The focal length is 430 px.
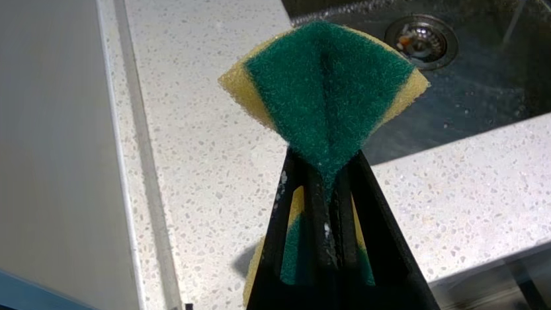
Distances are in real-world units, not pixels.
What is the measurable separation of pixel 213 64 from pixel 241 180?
0.127 meters

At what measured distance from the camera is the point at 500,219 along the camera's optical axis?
32.7 cm

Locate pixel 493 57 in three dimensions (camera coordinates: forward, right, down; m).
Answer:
(0.684, 0.348, -0.157)

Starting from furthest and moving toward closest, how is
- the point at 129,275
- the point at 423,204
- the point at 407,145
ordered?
the point at 407,145 > the point at 423,204 > the point at 129,275

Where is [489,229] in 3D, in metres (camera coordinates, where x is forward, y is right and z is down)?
(0.324, 0.164, 0.057)

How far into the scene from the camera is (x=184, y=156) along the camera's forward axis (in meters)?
0.363

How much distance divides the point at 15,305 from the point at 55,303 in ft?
0.062

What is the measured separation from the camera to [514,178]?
344mm

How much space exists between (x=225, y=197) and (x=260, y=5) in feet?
0.715

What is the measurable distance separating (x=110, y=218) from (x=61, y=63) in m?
0.100

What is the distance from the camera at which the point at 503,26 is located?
71.8cm

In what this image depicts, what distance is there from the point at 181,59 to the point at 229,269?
21.0 centimetres

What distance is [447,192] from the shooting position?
34.0 centimetres

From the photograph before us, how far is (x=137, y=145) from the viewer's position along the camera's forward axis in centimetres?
32.3

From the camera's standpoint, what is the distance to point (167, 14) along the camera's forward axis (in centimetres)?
44.7

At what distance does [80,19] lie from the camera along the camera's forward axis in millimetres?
332

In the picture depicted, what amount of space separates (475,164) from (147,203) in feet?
0.856

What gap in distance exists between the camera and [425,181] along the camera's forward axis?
13.62 inches

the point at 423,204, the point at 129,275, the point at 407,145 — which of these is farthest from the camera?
the point at 407,145

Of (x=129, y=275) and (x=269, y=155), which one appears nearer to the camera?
(x=129, y=275)

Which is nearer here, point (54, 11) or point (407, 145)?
point (54, 11)

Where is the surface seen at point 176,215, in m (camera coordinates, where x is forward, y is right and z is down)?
(0.336, -0.077, 0.047)

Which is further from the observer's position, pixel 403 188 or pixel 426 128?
pixel 426 128
